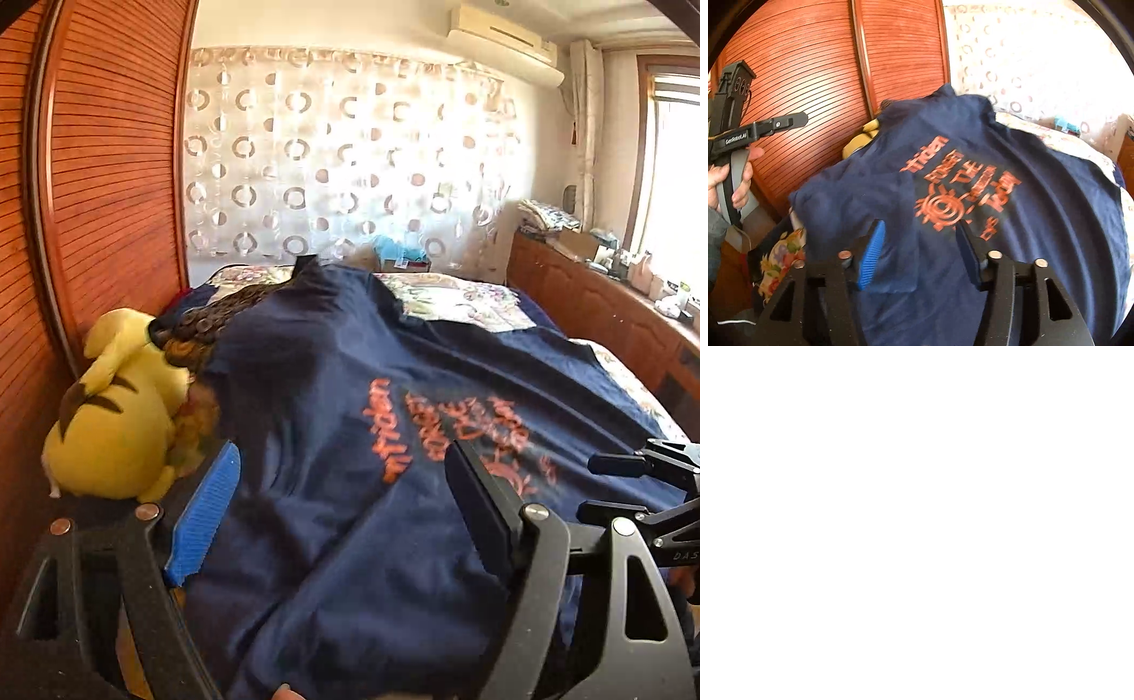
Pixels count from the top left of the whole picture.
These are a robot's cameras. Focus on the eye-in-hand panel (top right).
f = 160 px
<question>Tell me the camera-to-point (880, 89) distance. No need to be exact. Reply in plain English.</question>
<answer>About 31 inches.</answer>
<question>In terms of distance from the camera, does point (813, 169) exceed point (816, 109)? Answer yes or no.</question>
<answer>Yes.</answer>
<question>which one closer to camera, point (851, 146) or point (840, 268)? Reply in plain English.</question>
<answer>Point (840, 268).</answer>
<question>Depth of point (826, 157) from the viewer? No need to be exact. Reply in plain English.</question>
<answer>Looks like 28 inches.</answer>
